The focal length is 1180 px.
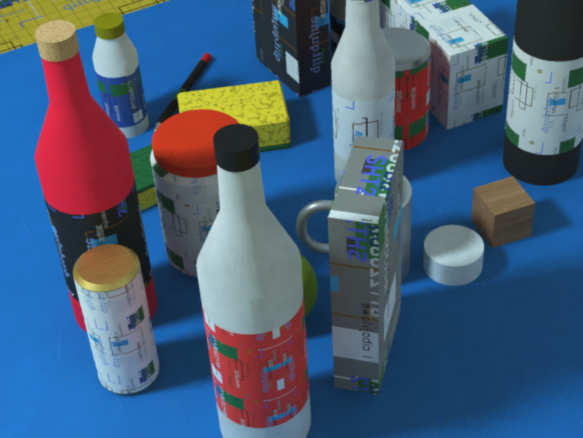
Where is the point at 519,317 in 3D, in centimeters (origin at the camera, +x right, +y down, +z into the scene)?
(20.3, 8.8, 105.1)

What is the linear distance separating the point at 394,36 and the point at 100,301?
441 mm

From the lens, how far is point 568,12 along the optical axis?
1.047 metres

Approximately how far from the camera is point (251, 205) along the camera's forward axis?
2.625 feet

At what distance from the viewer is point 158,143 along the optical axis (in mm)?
1036

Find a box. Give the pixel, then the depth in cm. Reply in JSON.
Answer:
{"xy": [366, 262], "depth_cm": 89.2}

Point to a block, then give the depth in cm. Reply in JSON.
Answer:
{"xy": [502, 212], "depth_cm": 109.2}

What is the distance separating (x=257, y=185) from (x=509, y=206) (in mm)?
377

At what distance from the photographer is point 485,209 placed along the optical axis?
110.5 centimetres

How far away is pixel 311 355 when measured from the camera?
3.385 feet

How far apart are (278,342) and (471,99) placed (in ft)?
1.550

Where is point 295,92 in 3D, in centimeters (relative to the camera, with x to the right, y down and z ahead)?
(0.4, -14.0, 130.8)

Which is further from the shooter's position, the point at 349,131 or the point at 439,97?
the point at 439,97

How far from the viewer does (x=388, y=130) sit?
1.140 m

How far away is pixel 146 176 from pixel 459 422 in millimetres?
406

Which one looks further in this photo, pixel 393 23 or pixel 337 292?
pixel 393 23

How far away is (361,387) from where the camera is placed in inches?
39.16

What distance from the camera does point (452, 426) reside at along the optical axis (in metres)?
0.968

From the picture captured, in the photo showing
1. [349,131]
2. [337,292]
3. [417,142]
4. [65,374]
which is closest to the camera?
[337,292]
